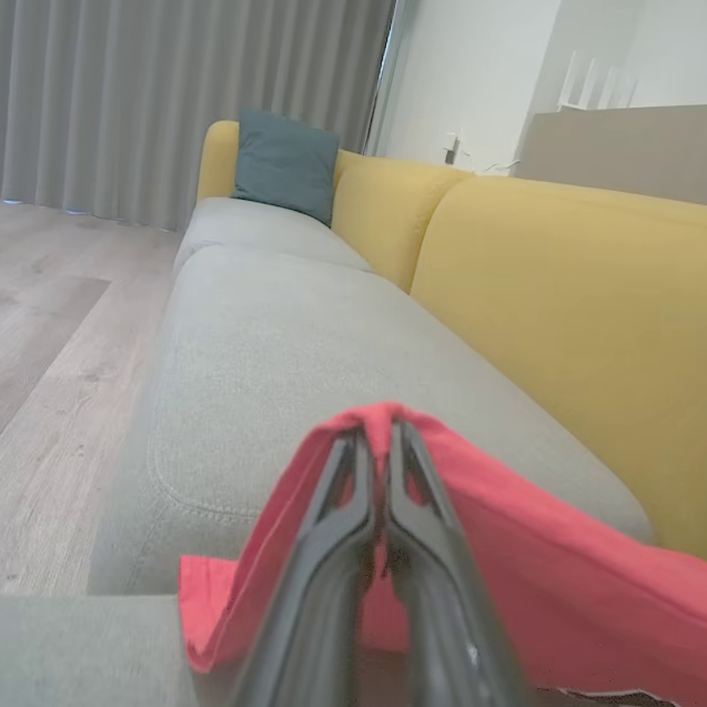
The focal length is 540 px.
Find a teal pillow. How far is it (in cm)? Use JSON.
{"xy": [284, 149], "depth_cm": 245.8}
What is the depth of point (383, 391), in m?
0.646
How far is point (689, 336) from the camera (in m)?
0.646
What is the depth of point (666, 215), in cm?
76.6
